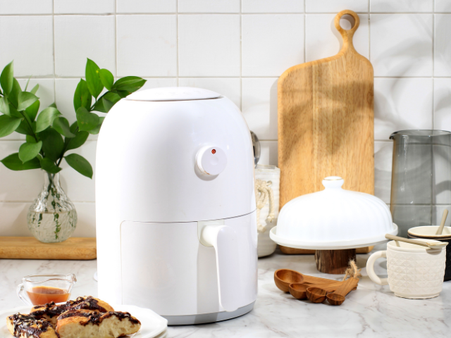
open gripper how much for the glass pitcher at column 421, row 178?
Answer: approx. 10.0 cm
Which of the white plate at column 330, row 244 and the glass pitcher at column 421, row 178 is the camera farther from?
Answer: the glass pitcher
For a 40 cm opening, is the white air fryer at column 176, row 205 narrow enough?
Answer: yep
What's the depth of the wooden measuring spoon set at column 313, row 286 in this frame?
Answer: approx. 103.2 cm
